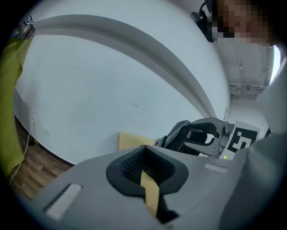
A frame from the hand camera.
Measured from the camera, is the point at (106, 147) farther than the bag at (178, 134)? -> yes
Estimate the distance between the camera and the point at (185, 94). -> 72.7 centimeters
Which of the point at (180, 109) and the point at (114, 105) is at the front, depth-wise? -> the point at (114, 105)
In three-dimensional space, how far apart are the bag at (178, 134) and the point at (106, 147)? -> 62.0 centimeters
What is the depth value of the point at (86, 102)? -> 42.4 centimeters
